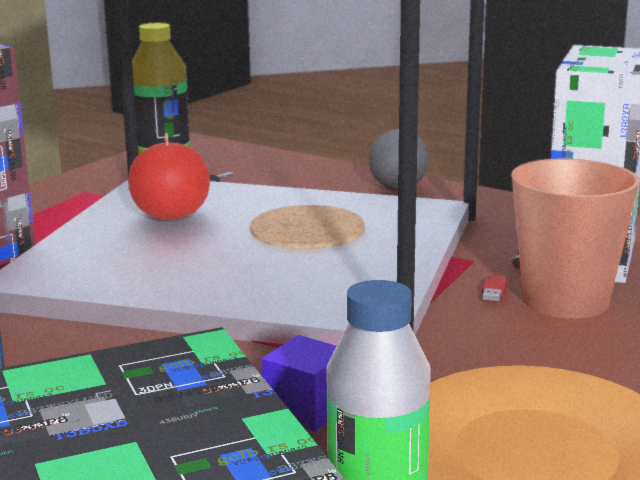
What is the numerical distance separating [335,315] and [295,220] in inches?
7.16

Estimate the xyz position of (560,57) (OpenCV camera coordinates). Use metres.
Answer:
(0.494, -0.375, 2.315)

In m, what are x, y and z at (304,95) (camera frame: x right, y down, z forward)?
(-0.054, -0.505, 3.945)

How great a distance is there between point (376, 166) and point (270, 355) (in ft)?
1.36

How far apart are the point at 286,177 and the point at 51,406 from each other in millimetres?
554

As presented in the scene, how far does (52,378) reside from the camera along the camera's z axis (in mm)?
614

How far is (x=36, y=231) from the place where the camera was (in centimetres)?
97.2

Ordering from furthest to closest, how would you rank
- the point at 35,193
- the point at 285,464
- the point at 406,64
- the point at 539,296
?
the point at 35,193, the point at 539,296, the point at 406,64, the point at 285,464

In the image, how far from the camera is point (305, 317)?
30.16 inches

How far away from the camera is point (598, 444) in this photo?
632 mm

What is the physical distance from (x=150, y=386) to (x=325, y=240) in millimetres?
312

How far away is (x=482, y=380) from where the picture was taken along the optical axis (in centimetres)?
68.6

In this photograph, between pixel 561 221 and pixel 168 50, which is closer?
pixel 561 221

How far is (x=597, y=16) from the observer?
224.5 centimetres

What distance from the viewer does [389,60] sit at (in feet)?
14.34

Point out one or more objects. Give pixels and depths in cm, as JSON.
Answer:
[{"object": "USB stick", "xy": [494, 287], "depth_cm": 83.0}, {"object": "bottle", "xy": [159, 89], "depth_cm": 112.5}]

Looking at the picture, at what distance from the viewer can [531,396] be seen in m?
0.68

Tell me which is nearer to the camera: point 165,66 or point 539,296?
point 539,296
